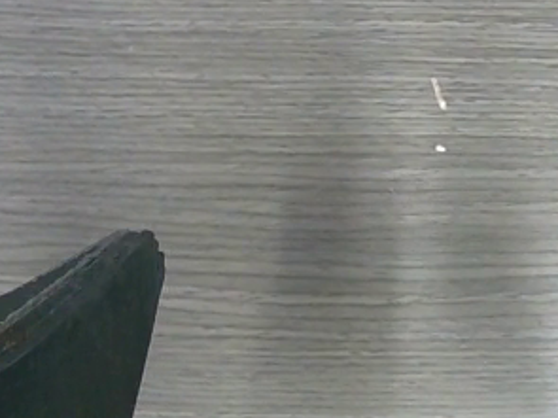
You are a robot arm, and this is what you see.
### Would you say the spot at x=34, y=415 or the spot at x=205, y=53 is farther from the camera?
The spot at x=205, y=53.

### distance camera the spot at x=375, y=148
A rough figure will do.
23cm.

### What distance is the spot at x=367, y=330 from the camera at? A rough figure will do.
23cm.

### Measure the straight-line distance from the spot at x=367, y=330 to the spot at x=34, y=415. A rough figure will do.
14cm.

